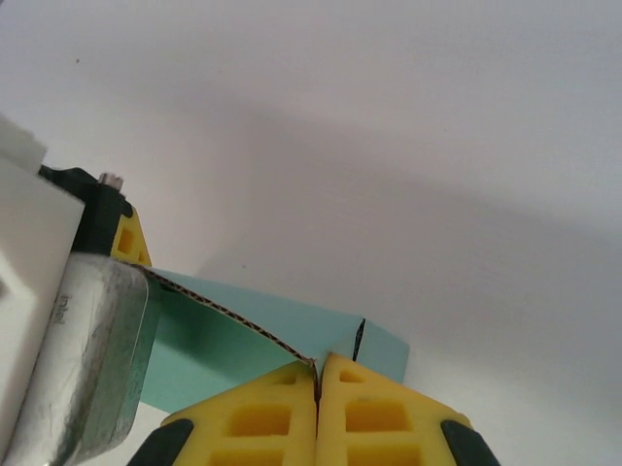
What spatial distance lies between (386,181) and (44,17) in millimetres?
500

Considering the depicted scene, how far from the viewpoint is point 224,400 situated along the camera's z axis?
70 millimetres

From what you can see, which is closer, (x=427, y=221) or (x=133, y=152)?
(x=427, y=221)

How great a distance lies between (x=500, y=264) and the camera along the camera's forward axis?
195 mm

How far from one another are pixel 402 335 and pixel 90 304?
0.518 ft

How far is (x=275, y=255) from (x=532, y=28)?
0.215m

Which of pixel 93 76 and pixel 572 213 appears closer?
pixel 572 213

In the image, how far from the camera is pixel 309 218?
242 mm

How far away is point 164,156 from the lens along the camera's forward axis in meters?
0.307

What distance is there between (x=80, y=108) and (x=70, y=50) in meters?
0.099

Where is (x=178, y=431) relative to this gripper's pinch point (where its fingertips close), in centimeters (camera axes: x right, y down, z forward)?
(-2.2, -0.4, -3.4)

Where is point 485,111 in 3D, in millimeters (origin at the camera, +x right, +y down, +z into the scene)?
(104, -73, 226)

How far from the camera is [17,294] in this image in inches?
2.54

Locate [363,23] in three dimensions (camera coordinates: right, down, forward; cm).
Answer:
(3.9, -15.8, 28.4)

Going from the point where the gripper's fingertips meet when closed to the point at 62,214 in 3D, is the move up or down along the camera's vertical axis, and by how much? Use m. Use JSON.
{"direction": "up", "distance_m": 0.039}

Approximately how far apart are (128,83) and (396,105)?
261 millimetres

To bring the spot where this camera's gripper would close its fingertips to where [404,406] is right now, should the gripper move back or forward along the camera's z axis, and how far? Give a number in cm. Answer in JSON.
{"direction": "back", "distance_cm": 2.5}

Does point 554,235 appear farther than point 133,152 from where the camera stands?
No

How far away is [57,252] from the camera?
0.071 m

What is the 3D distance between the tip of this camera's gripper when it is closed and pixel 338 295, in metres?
0.125

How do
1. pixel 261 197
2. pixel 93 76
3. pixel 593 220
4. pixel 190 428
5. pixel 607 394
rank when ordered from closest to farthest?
pixel 190 428, pixel 607 394, pixel 593 220, pixel 261 197, pixel 93 76

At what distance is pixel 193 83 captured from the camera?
327mm

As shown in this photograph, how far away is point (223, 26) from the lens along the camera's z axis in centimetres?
34.1

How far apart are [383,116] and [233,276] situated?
14.3 centimetres

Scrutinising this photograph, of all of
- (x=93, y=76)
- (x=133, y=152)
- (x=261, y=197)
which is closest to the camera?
(x=261, y=197)

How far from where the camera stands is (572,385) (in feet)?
0.548

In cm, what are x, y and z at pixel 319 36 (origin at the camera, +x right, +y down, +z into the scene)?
(0.5, -15.4, 29.6)
